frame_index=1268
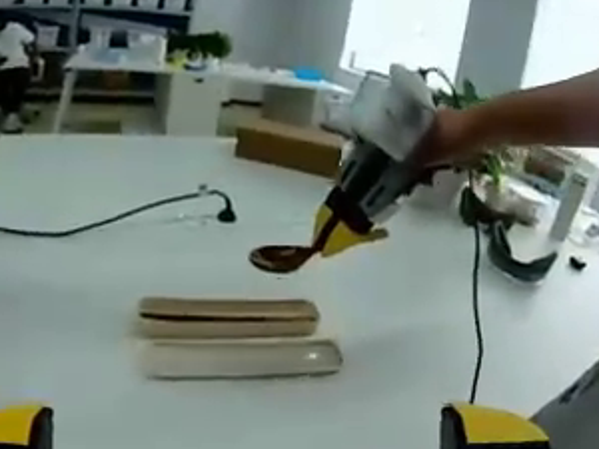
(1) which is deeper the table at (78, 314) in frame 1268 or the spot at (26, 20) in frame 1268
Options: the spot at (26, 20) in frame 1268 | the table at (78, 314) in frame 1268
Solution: the spot at (26, 20) in frame 1268
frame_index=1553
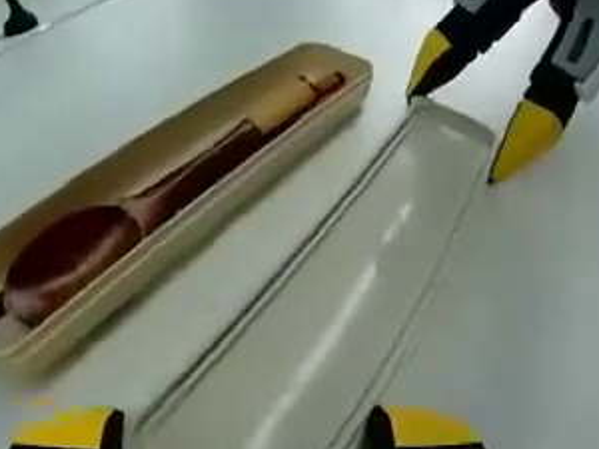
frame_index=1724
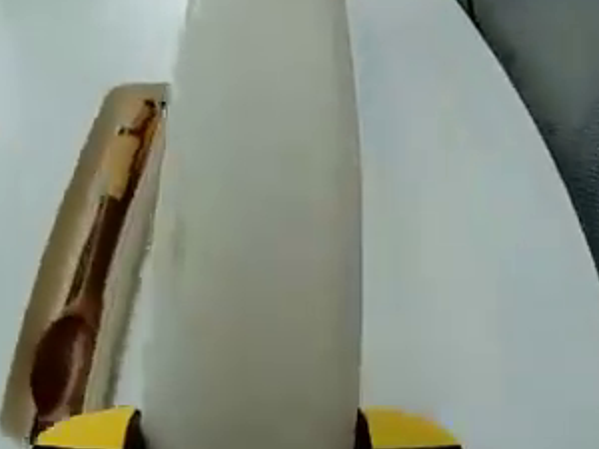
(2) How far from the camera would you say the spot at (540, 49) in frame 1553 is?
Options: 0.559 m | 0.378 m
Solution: 0.378 m
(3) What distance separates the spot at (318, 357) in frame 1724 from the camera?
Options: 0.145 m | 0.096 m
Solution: 0.096 m
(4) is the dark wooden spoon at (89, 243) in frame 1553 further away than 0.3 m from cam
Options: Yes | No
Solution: No
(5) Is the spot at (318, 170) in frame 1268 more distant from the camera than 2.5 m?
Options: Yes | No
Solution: No
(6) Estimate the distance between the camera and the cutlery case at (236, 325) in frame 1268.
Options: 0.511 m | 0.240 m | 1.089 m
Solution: 0.511 m
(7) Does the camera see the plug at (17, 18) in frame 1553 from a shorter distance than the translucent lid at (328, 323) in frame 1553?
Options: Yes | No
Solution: No
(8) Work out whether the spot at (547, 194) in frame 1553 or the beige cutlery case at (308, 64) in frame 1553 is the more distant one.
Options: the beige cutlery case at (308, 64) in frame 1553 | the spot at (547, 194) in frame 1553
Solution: the beige cutlery case at (308, 64) in frame 1553
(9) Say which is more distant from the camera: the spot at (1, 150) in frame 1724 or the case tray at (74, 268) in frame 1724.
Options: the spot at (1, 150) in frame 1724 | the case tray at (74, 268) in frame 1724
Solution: the spot at (1, 150) in frame 1724
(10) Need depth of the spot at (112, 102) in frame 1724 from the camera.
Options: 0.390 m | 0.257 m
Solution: 0.257 m
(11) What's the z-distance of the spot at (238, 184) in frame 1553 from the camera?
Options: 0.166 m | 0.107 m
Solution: 0.166 m
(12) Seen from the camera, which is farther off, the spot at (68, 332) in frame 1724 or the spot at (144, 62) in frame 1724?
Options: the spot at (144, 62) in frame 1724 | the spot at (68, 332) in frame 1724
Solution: the spot at (144, 62) in frame 1724
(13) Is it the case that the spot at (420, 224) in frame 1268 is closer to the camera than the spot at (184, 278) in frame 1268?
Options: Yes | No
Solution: No
